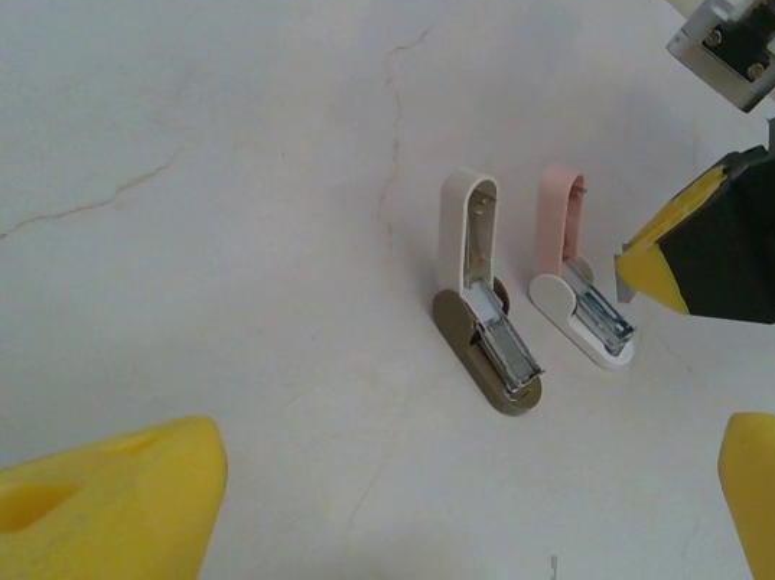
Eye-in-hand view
From the fingertips, the distance to the pink-and-white stapler at pixel (578, 300) comes to 8.2 in.
From the fingertips, the distance to the grey stapler at pixel (488, 321) comes to 6.5 in.
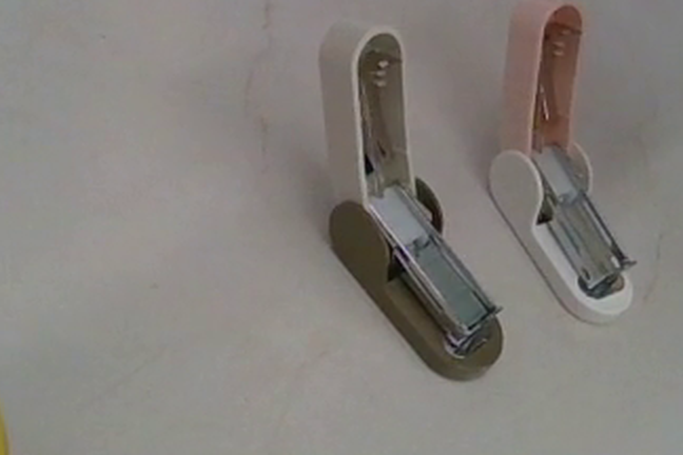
From the fingertips, the distance to the olive-base stapler at pixel (416, 264) comes to 6.3 in.
From the fingertips, the distance to the pink-lid stapler at pixel (563, 207) comes to 8.2 in.
